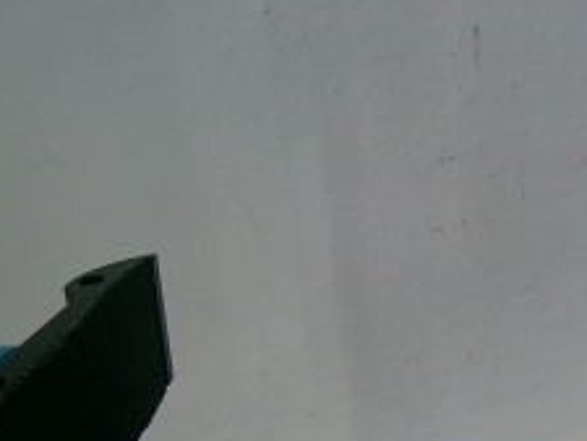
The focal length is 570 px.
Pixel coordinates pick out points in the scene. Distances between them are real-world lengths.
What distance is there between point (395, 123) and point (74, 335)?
0.15m

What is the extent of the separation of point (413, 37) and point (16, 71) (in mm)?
130

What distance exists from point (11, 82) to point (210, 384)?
12.9cm

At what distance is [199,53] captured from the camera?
0.635ft

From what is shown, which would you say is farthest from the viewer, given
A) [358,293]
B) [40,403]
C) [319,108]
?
[358,293]

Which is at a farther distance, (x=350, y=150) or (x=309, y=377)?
(x=309, y=377)

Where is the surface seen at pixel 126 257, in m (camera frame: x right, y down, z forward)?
(-0.060, 0.014, 0.216)

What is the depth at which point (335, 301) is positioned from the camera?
0.720 ft

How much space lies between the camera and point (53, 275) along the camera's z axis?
8.59 inches

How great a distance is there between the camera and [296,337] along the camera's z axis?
0.23 meters

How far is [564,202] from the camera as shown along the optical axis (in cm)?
20.6

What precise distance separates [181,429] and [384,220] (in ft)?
0.40

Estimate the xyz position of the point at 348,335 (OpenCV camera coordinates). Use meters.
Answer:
(0.022, 0.046, 0.224)

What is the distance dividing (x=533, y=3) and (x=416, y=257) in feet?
0.32

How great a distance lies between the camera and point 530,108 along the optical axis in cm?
19.5

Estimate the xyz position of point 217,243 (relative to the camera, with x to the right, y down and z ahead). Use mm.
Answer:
(-27, 9, 213)

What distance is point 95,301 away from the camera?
8.3cm

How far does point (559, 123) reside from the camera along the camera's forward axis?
197 millimetres

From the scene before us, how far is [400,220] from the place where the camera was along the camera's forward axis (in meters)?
0.21

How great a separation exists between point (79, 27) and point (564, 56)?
0.533 feet

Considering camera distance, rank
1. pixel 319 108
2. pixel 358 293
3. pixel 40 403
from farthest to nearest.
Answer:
1. pixel 358 293
2. pixel 319 108
3. pixel 40 403

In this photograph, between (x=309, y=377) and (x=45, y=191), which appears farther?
(x=309, y=377)

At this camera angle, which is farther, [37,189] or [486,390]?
[486,390]
